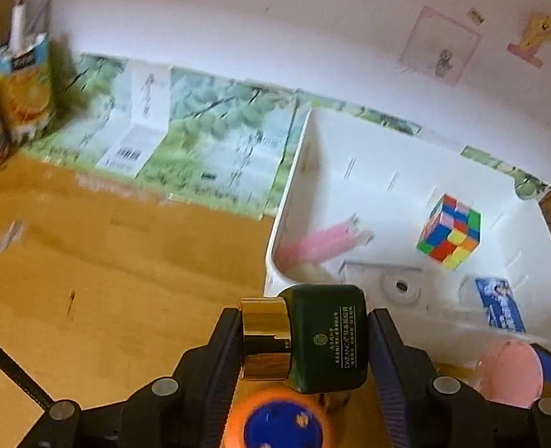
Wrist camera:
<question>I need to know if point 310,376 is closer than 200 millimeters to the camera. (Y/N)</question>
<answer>Y</answer>
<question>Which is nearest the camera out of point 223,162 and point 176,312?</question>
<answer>Point 176,312.</answer>
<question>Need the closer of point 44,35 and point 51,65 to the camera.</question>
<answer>That would be point 44,35.</answer>
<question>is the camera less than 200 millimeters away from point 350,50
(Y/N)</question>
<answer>N</answer>
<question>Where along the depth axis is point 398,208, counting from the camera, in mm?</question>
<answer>The camera is 429 millimeters from point 398,208.</answer>
